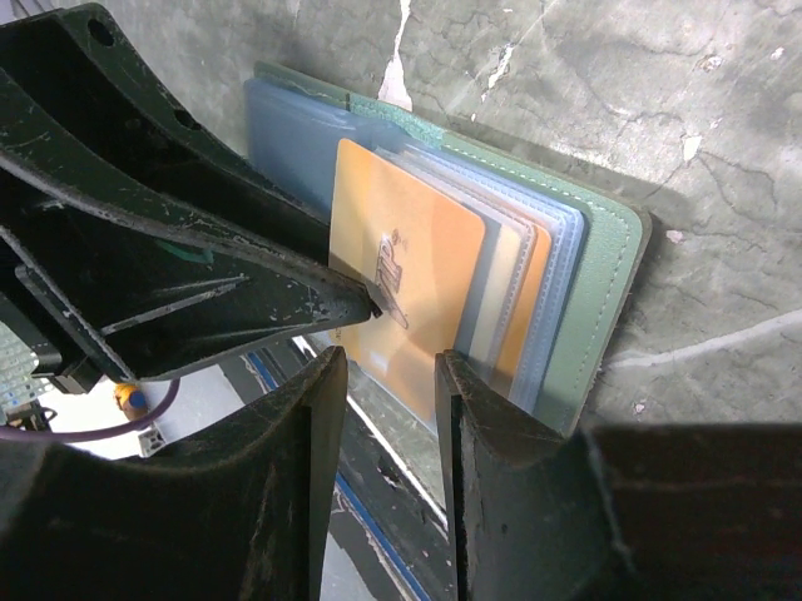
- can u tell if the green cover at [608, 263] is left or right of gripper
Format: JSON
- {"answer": "right"}
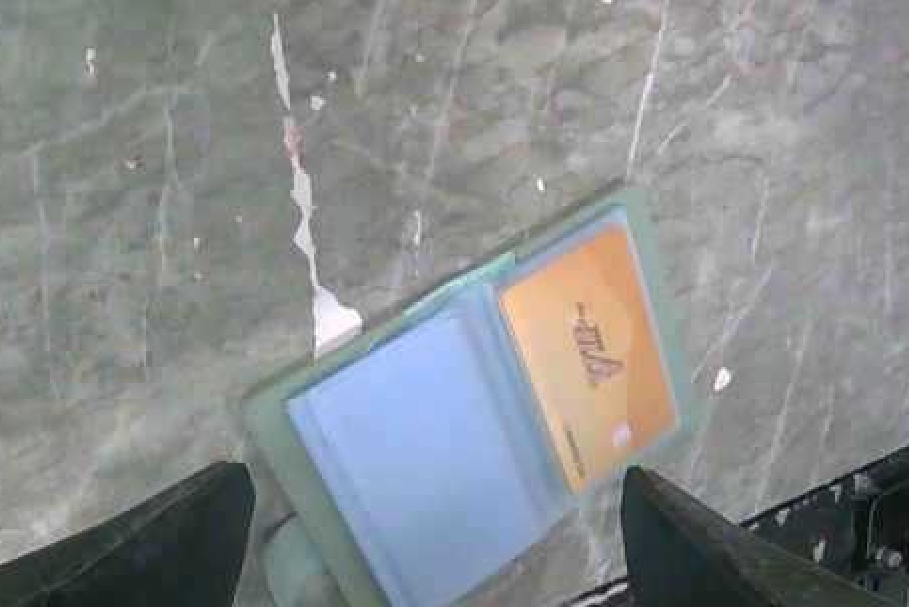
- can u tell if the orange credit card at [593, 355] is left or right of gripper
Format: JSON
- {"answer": "right"}
